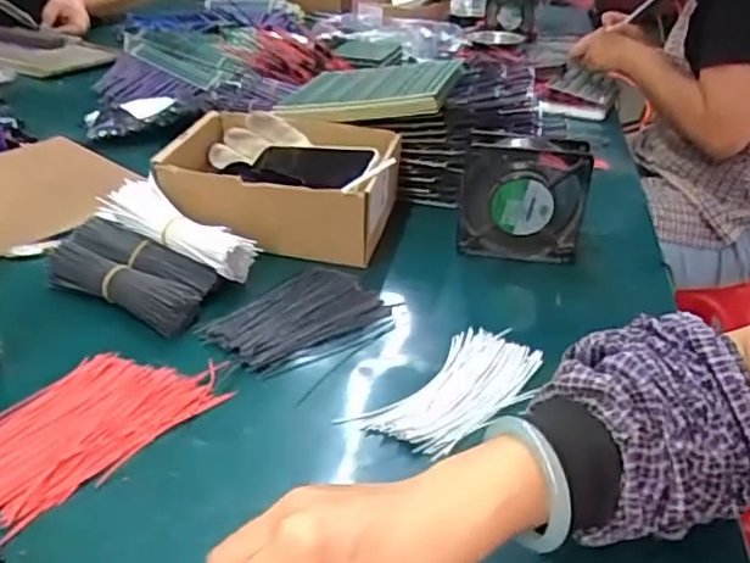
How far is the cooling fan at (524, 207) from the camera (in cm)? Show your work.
Endpoints: (458, 199), (587, 199)
True size: about 13.0 cm
Size in pixels = 587 - 458 = 129 px
Focal length: about 700 px
Depth = focal length * true size / size in pixels = 700 * 13.0 / 129 = 70.5 cm
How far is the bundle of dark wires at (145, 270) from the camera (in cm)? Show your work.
Endpoints: (58, 245), (200, 309)
True size: about 14.1 cm
Size in pixels = sqrt((200 - 58)^2 + (309 - 245)^2) = 156 px
Depth = focal length * true size / size in pixels = 700 * 14.1 / 156 = 63.3 cm
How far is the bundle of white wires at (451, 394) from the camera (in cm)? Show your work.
Endpoints: (335, 423), (542, 353)
True size: about 16.6 cm
Size in pixels = sqrt((542 - 335)^2 + (423 - 353)^2) = 219 px
Depth = focal length * true size / size in pixels = 700 * 16.6 / 219 = 53.1 cm
